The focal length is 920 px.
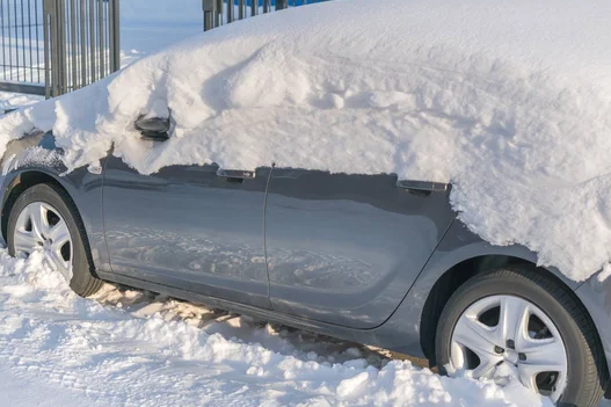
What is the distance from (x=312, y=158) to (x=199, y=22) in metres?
21.9

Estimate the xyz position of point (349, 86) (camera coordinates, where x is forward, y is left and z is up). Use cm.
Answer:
(382, -18, 49)

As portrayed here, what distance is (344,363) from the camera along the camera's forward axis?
3952 millimetres

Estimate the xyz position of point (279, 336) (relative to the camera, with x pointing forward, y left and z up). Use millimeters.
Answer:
(4512, 125, -654)

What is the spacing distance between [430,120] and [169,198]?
4.69 feet

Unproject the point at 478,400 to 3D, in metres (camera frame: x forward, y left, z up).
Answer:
(3.37, -0.63, -0.72)

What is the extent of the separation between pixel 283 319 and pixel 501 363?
107 cm

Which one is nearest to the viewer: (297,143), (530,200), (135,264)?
(530,200)

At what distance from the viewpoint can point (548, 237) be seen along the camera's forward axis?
328 centimetres

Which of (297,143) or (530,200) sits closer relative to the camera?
(530,200)

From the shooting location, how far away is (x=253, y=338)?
4501 millimetres

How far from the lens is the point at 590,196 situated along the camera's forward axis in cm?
321

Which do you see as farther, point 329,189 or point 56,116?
point 56,116

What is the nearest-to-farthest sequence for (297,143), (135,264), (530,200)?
(530,200) → (297,143) → (135,264)

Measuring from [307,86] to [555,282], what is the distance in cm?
134

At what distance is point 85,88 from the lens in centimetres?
490

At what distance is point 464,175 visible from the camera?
3.49 m

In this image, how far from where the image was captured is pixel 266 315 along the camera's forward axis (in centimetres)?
421

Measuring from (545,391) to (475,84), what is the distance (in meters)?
1.19

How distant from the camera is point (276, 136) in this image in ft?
13.2

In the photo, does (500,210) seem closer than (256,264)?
Yes

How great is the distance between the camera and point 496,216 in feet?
11.2

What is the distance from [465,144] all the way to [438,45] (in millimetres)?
450
